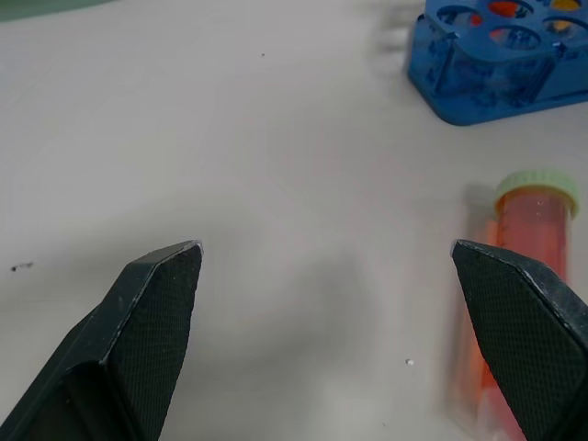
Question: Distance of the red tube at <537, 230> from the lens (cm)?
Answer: 15.2 cm

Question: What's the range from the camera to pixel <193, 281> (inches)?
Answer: 3.7 in

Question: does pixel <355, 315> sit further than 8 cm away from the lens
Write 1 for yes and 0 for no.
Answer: 1

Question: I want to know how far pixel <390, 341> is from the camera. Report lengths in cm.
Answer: 14.4 cm

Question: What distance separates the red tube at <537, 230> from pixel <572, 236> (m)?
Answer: 0.042 m

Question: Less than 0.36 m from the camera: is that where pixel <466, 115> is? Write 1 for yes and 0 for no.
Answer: 1

